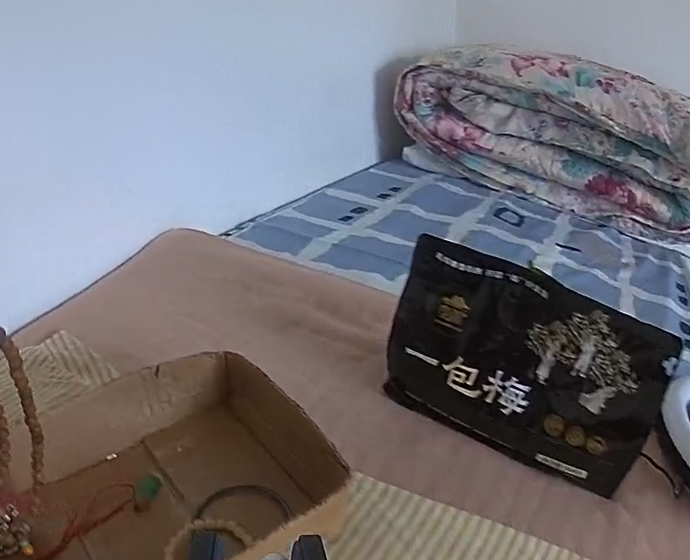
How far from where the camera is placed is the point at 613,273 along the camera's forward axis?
0.83 metres

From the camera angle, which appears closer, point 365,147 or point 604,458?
point 604,458

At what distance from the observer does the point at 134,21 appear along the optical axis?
57.1 centimetres

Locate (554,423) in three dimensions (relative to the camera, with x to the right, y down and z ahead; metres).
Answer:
(0.170, 0.103, 0.393)

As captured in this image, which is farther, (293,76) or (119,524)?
(293,76)

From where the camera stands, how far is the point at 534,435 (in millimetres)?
404

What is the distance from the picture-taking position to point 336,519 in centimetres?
31.5

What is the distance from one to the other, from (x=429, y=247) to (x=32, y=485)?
361 millimetres

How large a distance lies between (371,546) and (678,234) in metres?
0.99

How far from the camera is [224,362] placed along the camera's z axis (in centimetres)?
41.2

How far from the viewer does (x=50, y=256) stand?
0.56 meters

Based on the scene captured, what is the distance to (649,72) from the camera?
4.065ft

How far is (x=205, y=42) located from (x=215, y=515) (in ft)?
2.03

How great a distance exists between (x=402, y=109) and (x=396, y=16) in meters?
0.24

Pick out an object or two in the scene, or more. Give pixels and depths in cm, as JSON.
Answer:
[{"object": "cardboard box", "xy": [314, 452], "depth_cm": 34.6}]

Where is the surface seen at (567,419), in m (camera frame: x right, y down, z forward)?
(0.180, 0.100, 0.391)

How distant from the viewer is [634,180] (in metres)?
0.99

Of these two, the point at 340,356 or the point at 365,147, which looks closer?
the point at 340,356
